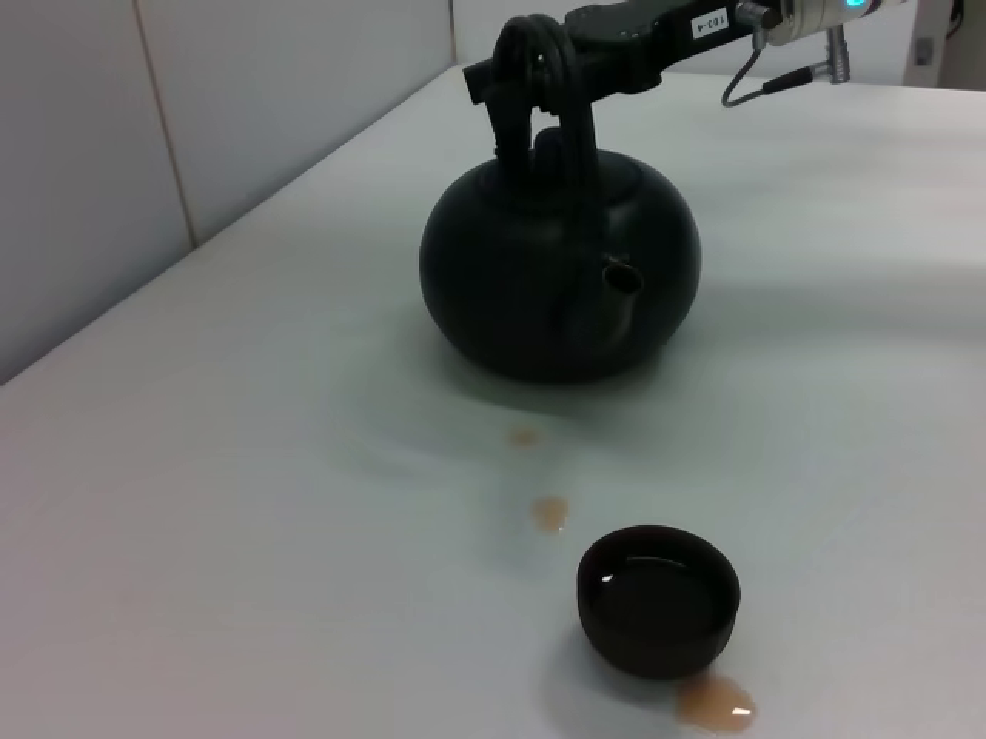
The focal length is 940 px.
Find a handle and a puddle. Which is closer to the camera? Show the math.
Handle: at (584, 154), depth ≈ 39.1 cm
Puddle: at (715, 705), depth ≈ 29.9 cm
Depths: 29.9 < 39.1
Closer: puddle
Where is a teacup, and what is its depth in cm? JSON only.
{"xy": [660, 598], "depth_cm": 32.0}
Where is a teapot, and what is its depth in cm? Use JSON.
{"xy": [555, 285], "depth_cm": 40.4}
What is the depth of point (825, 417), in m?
0.417
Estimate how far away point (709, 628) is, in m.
0.310
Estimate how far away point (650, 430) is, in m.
0.417
